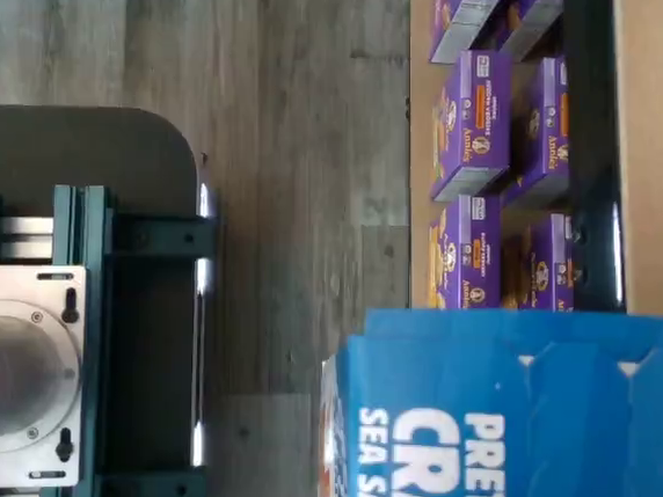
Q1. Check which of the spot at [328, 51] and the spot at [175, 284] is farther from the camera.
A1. The spot at [328, 51]

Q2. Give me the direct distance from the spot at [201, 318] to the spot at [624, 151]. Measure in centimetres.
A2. 49.6 centimeters

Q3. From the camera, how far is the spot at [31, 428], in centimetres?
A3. 58.5 centimeters

